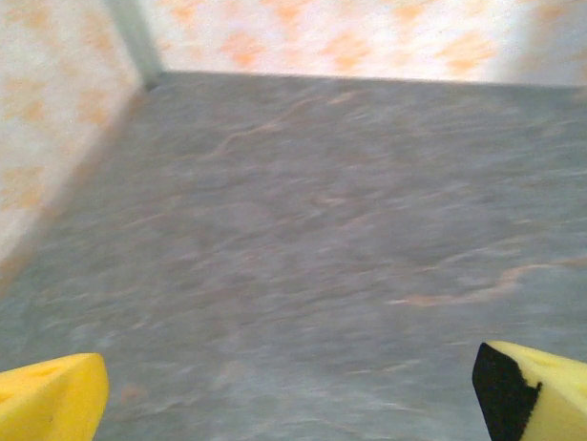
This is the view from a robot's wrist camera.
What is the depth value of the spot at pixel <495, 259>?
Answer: Somewhere near 32.5cm.
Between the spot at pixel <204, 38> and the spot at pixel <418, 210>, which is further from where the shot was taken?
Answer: The spot at pixel <204, 38> is further away.
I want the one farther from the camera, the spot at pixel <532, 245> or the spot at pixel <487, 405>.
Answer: The more distant is the spot at pixel <532, 245>.
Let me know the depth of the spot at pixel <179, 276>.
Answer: The camera is 34.8cm from the spot at pixel <179, 276>.
